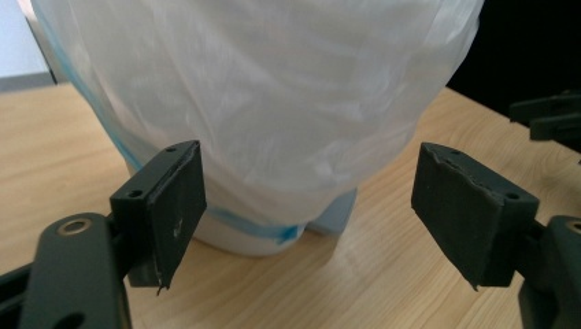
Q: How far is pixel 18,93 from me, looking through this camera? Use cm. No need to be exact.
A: Roughly 38 centimeters.
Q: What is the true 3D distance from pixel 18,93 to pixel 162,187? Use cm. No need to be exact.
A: Roughly 45 centimeters.
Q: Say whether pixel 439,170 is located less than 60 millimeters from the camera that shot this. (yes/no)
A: No.
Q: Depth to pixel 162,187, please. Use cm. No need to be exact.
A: Roughly 8 centimeters.
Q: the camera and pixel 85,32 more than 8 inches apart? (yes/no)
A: No.
